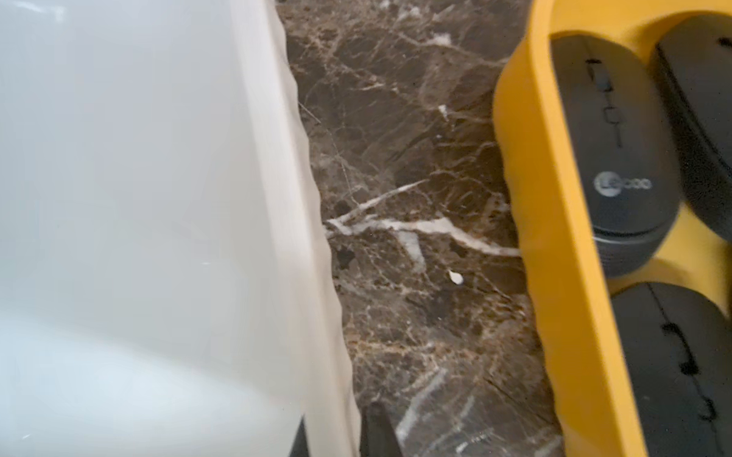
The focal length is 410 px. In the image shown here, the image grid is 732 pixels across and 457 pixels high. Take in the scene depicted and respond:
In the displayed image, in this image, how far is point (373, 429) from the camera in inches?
3.35

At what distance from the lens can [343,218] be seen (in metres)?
0.184

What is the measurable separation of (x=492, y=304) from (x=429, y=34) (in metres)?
0.122

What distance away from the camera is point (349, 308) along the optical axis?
0.181m

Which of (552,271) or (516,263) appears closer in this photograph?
(552,271)

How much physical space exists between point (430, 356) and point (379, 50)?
13.4cm

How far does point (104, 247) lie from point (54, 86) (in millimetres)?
57

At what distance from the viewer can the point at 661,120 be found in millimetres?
172

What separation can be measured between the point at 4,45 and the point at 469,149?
18.7 cm

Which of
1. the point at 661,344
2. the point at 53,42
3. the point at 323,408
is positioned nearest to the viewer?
the point at 323,408

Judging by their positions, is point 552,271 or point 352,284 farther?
point 352,284

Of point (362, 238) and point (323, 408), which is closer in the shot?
point (323, 408)

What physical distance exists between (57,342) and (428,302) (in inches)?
5.57

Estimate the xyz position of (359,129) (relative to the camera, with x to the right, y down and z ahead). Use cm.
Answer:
(-0.4, -4.4, 18.8)

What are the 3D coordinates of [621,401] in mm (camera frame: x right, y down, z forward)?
(69, 43, 119)

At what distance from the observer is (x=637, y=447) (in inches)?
4.66

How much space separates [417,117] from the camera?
0.626 ft

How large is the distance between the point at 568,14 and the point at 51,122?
0.677ft

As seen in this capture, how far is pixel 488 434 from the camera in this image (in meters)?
0.182

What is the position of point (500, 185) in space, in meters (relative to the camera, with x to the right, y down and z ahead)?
(0.061, -0.019, 0.191)

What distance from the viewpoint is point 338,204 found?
184mm

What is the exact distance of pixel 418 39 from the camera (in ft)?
0.637

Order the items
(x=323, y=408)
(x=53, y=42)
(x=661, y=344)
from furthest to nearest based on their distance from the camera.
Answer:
(x=661, y=344)
(x=53, y=42)
(x=323, y=408)
